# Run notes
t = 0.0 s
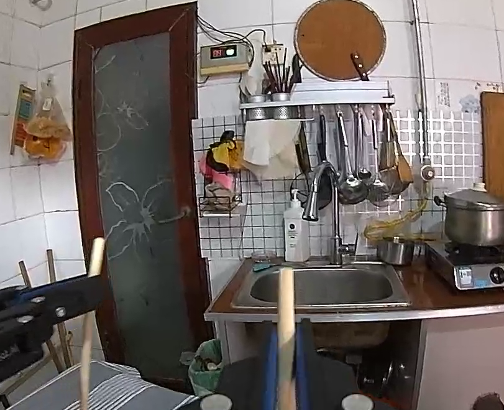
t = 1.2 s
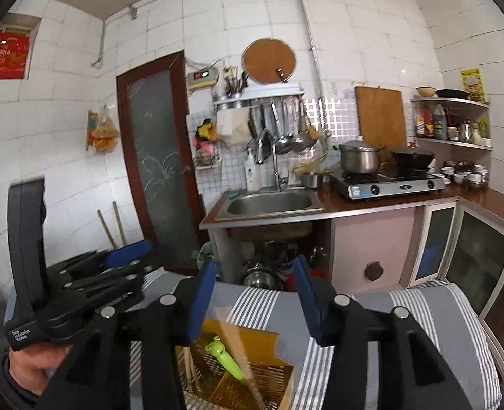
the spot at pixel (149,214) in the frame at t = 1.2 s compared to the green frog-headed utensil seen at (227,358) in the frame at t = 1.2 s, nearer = The green frog-headed utensil seen at (227,358) in the frame at t = 1.2 s
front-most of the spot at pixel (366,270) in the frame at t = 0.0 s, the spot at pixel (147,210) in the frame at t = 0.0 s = The spot at pixel (366,270) in the frame at t = 0.0 s
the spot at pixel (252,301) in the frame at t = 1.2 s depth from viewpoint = 1.4 ft
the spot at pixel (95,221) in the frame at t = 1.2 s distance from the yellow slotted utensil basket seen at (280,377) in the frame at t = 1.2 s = 5.8 ft
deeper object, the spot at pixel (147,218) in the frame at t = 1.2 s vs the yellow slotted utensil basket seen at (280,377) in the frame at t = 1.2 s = The spot at pixel (147,218) in the frame at t = 1.2 s
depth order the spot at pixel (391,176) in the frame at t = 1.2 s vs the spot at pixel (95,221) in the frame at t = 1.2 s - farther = The spot at pixel (95,221) in the frame at t = 1.2 s
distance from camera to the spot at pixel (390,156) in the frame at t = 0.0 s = 4.6 ft
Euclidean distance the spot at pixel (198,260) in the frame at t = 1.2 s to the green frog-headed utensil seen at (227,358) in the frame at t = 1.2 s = 3.9 ft
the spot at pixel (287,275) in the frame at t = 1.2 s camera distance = 4.1 ft
